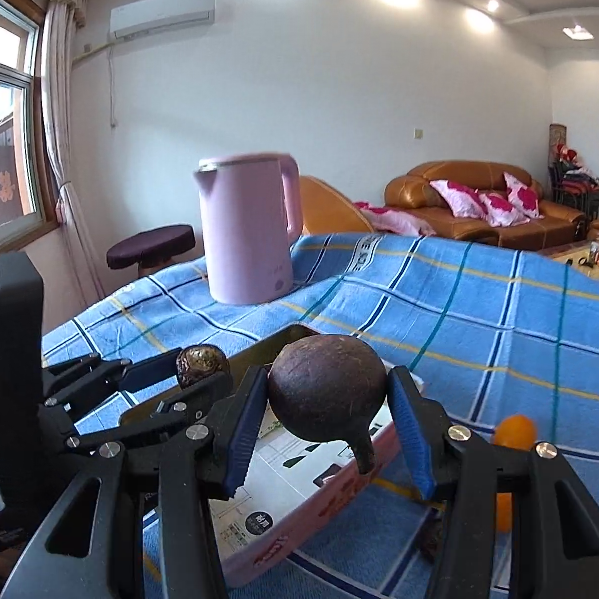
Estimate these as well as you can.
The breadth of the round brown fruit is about 0.044 m.
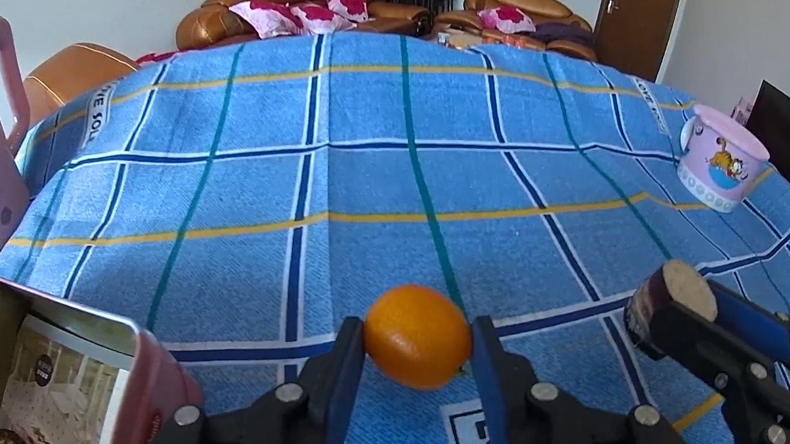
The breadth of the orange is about 0.037 m.
